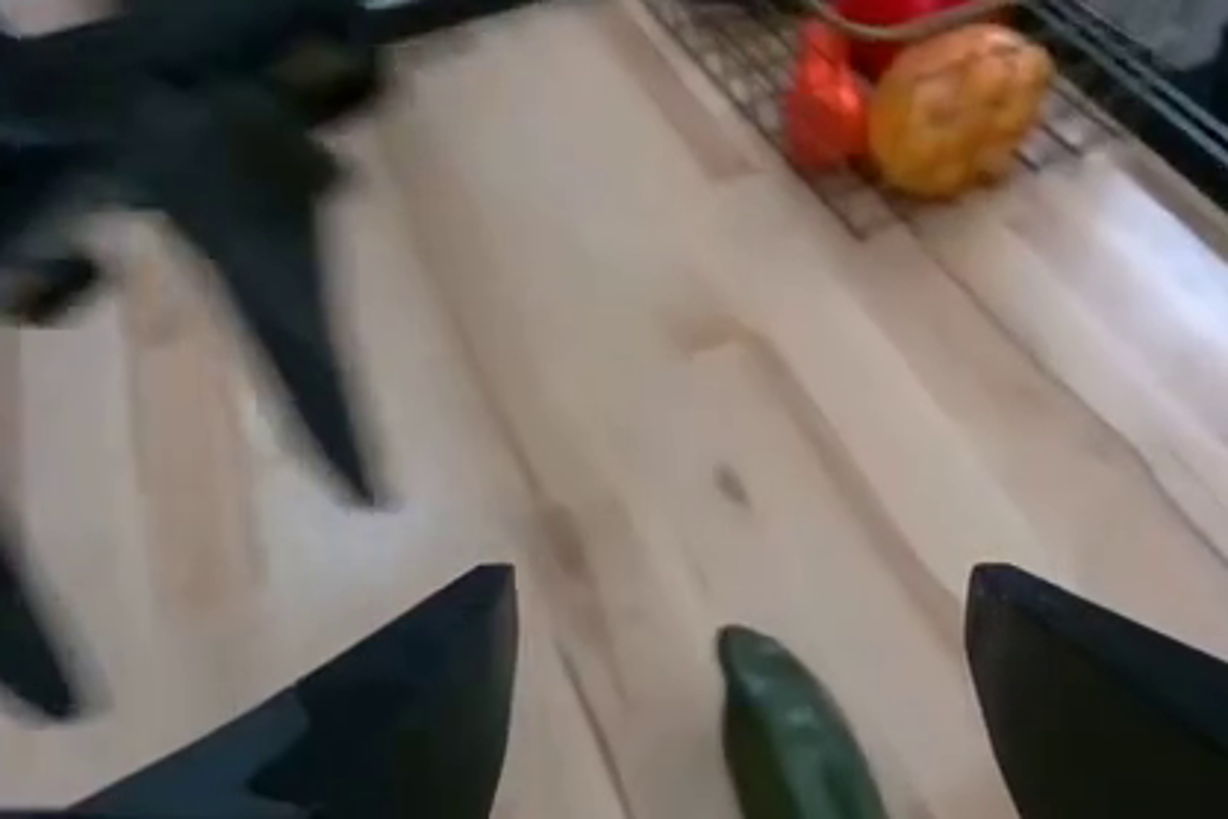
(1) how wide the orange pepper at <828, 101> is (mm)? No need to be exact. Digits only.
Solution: 38
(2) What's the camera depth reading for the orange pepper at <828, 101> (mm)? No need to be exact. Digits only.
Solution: 448
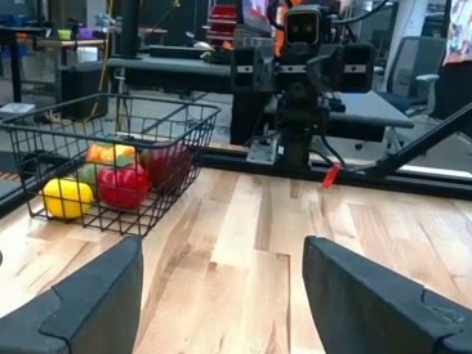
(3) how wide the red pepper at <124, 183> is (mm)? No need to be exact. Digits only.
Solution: 69
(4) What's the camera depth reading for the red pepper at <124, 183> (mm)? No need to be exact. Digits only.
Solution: 546
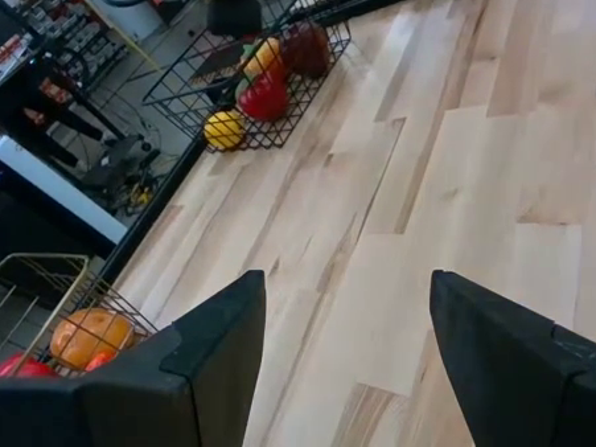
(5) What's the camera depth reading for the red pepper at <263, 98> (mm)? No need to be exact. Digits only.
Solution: 593
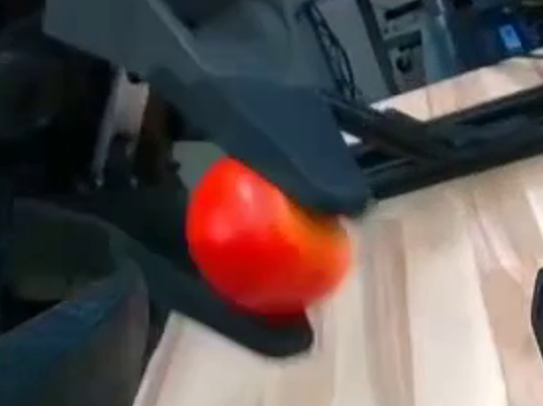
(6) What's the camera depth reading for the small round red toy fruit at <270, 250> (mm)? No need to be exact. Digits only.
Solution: 113
